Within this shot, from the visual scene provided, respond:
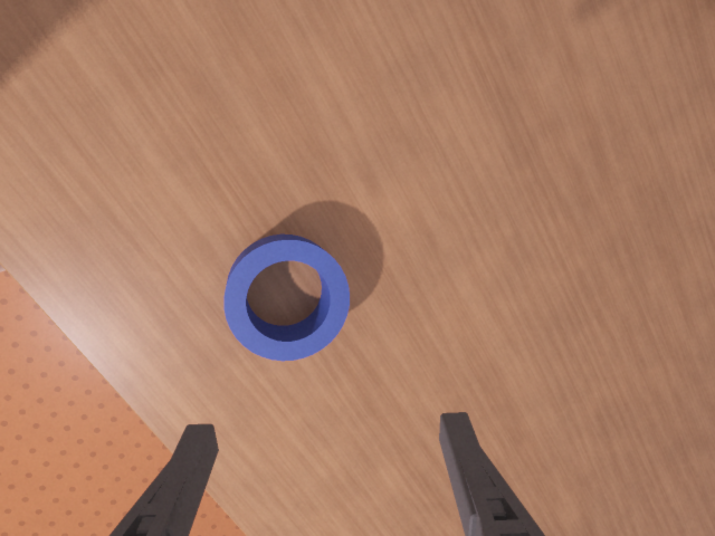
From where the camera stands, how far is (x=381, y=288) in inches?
18.11

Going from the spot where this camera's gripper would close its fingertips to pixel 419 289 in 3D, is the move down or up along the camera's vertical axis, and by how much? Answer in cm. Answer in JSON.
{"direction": "up", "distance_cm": 3.1}

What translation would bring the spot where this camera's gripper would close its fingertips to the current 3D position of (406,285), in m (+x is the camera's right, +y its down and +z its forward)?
(0.063, -0.036, 0.322)

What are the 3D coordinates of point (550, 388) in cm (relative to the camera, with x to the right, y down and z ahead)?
(24.4, 15.2, 54.1)

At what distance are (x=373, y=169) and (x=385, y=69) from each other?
9.6 cm

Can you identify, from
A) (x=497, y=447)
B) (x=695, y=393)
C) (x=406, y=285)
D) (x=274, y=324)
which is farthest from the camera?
(x=695, y=393)

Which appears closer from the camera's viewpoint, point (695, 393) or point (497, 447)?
point (497, 447)

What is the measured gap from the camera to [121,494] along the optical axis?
105.6 cm

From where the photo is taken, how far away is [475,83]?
1.459 ft

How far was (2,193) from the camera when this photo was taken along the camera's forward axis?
0.360m

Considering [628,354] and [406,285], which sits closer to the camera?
[406,285]

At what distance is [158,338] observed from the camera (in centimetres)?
41.2

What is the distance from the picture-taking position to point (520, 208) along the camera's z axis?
19.06 inches

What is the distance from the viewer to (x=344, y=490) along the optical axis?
19.45 inches

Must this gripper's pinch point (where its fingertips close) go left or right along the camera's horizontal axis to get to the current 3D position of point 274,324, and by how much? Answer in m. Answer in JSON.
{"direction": "left", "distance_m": 0.075}

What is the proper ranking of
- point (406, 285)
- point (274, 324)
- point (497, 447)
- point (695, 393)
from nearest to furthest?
point (274, 324) < point (406, 285) < point (497, 447) < point (695, 393)

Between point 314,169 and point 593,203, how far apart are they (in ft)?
1.098

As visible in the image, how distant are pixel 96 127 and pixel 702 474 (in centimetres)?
90.0

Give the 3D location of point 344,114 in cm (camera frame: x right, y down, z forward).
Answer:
(-1.3, -15.0, 41.8)

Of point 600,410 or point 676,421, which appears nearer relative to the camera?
point 600,410

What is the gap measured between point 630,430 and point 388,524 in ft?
1.171

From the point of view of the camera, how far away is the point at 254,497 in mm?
467

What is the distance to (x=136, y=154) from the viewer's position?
14.93 inches

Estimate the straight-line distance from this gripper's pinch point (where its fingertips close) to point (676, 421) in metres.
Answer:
0.676

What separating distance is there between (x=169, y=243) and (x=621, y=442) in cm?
63.0

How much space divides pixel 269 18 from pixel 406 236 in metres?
0.242

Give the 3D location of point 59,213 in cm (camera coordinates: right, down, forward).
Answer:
(-25.9, -4.7, 37.3)
